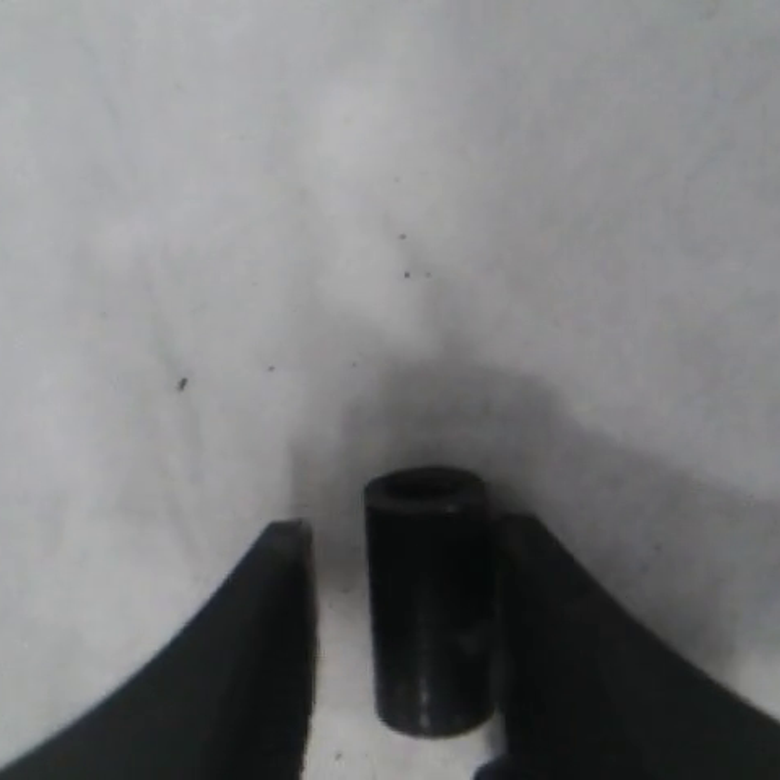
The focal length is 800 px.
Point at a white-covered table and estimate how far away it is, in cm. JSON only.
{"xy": [605, 195], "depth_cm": 11.4}
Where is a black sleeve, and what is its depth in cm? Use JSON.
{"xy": [429, 626], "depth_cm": 10.6}
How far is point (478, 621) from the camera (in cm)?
10.8
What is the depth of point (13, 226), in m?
0.133
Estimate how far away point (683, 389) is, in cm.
11.6
